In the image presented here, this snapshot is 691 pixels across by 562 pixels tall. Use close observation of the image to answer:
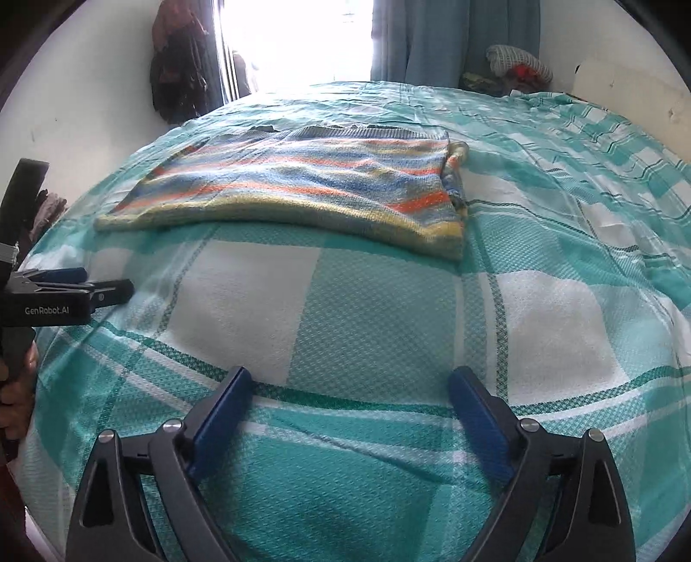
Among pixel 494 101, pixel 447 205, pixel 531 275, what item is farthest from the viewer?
pixel 494 101

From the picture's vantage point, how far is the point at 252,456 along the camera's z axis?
71 millimetres

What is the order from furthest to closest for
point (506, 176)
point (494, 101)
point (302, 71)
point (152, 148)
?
point (302, 71), point (494, 101), point (152, 148), point (506, 176)

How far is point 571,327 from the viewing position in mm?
91

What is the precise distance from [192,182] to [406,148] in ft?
0.730

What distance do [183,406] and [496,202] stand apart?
0.788 feet

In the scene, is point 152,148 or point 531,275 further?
point 152,148

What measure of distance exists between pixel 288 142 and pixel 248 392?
1.003 ft

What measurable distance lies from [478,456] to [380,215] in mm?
124

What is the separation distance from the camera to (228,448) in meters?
0.072

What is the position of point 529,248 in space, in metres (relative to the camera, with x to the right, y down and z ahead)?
(0.113, -0.030, 0.137)

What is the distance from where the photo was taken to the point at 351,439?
7.7cm

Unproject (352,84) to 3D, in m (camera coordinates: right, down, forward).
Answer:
(0.017, -1.034, 0.997)

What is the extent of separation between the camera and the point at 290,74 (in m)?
2.094

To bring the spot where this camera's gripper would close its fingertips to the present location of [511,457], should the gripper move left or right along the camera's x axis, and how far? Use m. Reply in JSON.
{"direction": "right", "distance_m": 0.043}

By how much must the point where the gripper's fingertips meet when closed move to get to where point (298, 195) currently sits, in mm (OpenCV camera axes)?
(-35, -104, 37)

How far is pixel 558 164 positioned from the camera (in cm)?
29.2

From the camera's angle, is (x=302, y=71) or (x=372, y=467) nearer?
(x=372, y=467)

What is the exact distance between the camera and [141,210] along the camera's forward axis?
187 millimetres

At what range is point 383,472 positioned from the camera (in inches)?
2.70

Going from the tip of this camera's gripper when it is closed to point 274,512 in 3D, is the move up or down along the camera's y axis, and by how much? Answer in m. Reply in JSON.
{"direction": "down", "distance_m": 0.028}

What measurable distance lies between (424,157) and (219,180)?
0.198m

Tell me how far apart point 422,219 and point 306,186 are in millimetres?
86

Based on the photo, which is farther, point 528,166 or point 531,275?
point 528,166

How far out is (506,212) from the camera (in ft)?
0.561

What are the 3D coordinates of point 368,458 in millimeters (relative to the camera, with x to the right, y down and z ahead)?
(6, 51, 73)

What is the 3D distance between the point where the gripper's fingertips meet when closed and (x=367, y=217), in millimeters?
80
